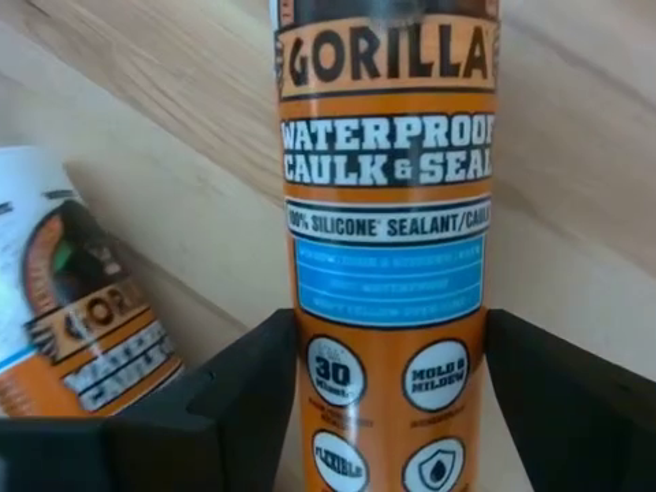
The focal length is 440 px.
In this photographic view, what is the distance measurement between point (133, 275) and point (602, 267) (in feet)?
0.46

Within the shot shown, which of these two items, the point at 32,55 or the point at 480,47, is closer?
the point at 480,47

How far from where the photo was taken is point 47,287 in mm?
125

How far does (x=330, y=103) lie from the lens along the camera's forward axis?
0.08m

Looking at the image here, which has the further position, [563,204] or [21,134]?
[21,134]

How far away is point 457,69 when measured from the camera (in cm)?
7.6

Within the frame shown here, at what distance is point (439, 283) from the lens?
0.08 m

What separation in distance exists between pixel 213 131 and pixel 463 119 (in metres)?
0.08

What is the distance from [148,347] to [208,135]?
0.217ft

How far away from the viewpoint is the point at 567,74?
0.341 feet

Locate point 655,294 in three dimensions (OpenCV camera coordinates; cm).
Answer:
(8.6, 1.3, 11.2)

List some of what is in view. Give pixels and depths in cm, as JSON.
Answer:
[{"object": "orange sealant tube", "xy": [387, 260], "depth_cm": 8.2}]

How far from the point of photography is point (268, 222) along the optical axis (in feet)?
0.44

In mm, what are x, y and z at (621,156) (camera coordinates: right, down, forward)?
(72, -22, 105)

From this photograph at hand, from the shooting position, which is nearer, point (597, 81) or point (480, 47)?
point (480, 47)

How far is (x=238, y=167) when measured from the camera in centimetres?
13.2

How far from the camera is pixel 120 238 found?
14.9cm

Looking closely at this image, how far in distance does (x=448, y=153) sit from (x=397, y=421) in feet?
0.17
